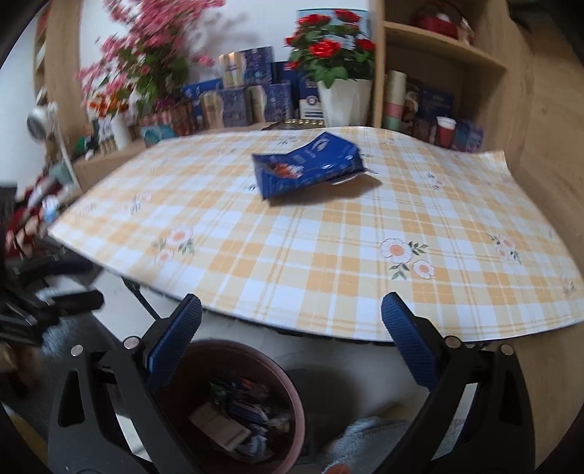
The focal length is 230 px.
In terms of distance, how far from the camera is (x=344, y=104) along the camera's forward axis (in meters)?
0.558

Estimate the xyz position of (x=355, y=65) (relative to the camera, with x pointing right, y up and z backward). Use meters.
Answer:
(0.172, 0.459, -0.466)

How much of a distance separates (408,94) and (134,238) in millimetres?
882

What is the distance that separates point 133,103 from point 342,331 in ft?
4.716

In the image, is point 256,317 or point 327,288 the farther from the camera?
point 327,288

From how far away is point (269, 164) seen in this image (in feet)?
1.052

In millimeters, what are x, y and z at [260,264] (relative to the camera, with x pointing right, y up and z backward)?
(-32, -31, -229)

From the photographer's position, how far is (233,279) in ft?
0.704

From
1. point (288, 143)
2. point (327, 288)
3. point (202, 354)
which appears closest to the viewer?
point (327, 288)

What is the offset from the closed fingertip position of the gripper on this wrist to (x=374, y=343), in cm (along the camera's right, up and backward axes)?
(6.7, -5.5, -3.4)

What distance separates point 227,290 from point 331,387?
514mm

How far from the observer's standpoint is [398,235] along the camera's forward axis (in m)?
0.252

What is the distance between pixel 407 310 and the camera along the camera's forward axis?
0.087 metres

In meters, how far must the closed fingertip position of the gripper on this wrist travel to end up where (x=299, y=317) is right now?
0.062

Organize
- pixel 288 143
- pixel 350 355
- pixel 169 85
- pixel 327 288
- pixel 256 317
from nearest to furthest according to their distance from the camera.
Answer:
pixel 256 317, pixel 327 288, pixel 288 143, pixel 350 355, pixel 169 85

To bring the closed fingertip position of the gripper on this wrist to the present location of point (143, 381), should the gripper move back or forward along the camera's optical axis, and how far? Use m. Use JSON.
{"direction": "back", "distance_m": 0.084}

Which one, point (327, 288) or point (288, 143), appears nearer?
point (327, 288)

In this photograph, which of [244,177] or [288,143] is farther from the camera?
[288,143]

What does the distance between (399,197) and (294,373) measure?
1.762 ft

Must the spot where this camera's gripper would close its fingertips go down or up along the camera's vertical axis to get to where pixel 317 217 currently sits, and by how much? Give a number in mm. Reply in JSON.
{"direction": "up", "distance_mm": 57}

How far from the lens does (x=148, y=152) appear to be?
60.8 cm

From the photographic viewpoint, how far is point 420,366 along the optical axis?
2.51 inches

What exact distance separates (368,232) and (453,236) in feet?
0.408

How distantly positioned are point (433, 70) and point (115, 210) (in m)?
1.131

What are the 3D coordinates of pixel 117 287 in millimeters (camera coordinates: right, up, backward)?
(-796, -242, -773)

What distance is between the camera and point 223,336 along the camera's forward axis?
649mm

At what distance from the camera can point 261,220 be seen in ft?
0.928
